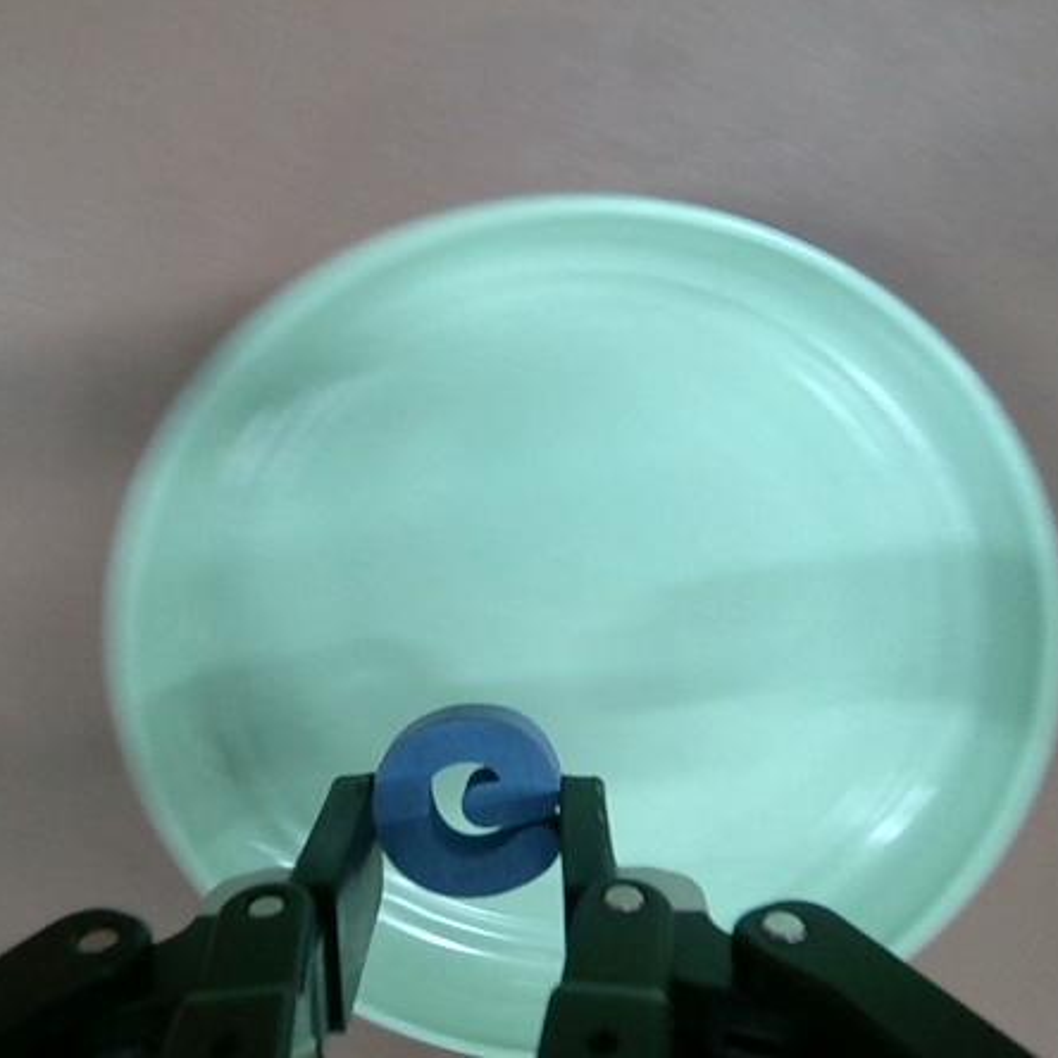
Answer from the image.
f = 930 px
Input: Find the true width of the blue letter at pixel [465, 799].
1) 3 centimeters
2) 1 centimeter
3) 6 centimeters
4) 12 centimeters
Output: 1
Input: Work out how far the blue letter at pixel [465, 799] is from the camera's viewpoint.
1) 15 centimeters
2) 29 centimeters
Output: 1
